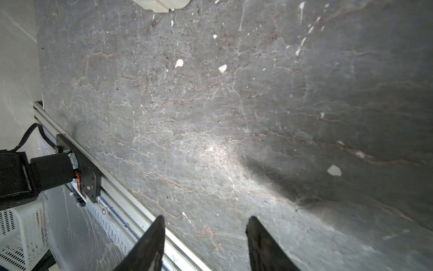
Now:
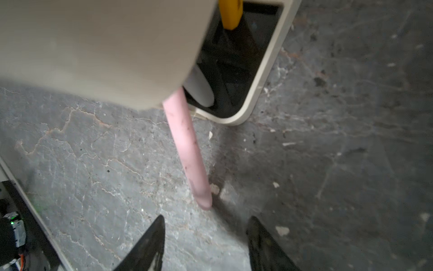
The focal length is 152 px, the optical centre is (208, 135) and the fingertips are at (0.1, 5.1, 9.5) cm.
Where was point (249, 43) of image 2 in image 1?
out of view
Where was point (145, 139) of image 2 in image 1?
[134, 50]
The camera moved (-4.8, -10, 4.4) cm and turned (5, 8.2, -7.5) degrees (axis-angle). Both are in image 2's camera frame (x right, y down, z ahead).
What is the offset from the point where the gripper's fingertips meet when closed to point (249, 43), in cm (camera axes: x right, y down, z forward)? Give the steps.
Match in image 1: out of view, so can't triangulate
Estimated depth ≈ 9.5 cm
Right of the camera ≈ 2.6 cm
Down from the camera ≈ -5.4 cm
Offset = (right, down, depth) - fingertips = (2.6, -5.4, 9.5) - (0.1, 5.1, 9.5) = (2.5, -10.5, 0.0) cm
Between the fingers? no
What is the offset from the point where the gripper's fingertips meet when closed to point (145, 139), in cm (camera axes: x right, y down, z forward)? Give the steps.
Match in image 1: (134, 50)
Lens distortion: small, but non-square pixels can throw off triangulation
Estimated depth ≈ 14.4 cm
Right of the camera = (x - centre x) · depth / focal length = (145 - 208) · 14.4 / 152 = -6.0 cm
Down from the camera = (y - centre y) · depth / focal length = (139 - 135) · 14.4 / 152 = 0.4 cm
Offset = (right, down, depth) - fingertips = (-6.0, 0.4, 14.4) - (0.1, 5.1, 9.5) = (-6.1, -4.7, 4.9) cm
Between the fingers? no
